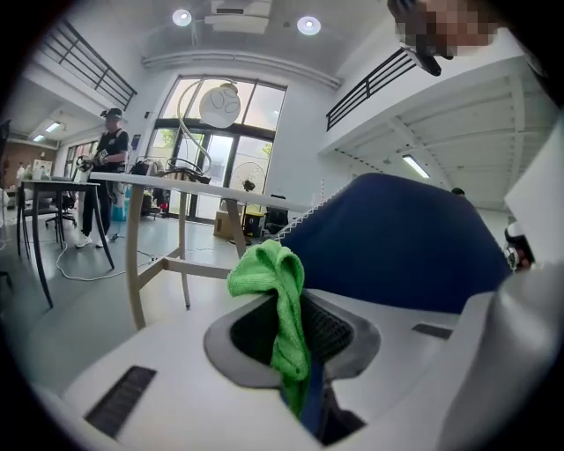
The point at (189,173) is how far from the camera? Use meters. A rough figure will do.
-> 0.3 m.
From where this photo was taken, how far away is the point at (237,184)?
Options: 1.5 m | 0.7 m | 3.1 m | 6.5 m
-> 3.1 m
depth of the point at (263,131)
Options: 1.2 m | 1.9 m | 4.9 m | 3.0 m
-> 3.0 m
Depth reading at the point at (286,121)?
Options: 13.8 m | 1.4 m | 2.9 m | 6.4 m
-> 2.9 m
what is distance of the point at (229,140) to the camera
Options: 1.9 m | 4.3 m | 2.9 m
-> 2.9 m
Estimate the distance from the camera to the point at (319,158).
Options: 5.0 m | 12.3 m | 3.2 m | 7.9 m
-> 3.2 m
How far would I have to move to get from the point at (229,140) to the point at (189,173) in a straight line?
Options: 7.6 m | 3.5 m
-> 3.5 m
